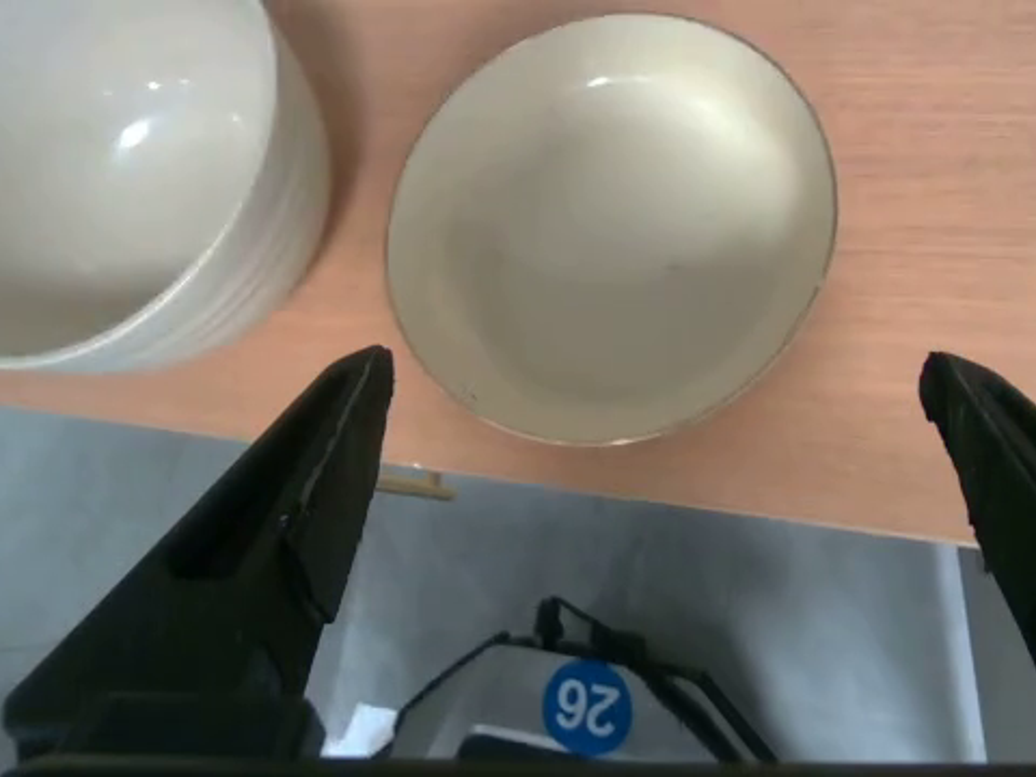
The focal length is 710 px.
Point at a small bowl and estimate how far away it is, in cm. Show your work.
Pixel: (609, 229)
Edge pixels: (423, 134), (799, 322)
Size in the image = sqrt((799 - 423)^2 + (322 - 134)^2) = 420 px
Physical size: about 13.8 cm
Depth = focal length * physical size / size in the image = 710 * 13.8 / 420 = 23.3 cm
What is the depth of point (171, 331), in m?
0.199
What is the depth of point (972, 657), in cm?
83.2
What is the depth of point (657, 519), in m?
0.972
